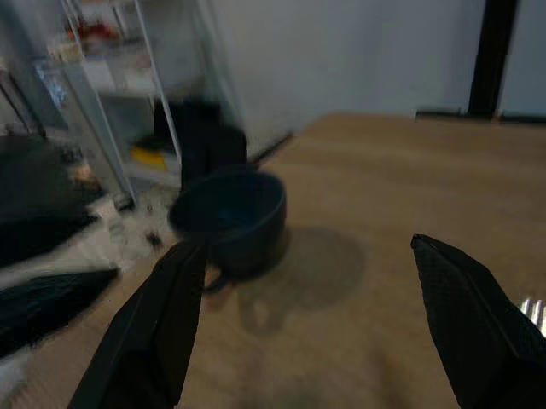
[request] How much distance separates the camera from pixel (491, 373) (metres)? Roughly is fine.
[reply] 0.07 metres
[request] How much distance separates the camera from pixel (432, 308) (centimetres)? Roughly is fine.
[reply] 9 centimetres
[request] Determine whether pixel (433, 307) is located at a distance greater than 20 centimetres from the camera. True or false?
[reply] false
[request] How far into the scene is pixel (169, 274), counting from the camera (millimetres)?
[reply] 80 millimetres
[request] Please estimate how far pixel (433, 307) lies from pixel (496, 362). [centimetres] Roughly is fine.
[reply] 3 centimetres
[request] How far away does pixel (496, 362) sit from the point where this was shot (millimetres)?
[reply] 65 millimetres
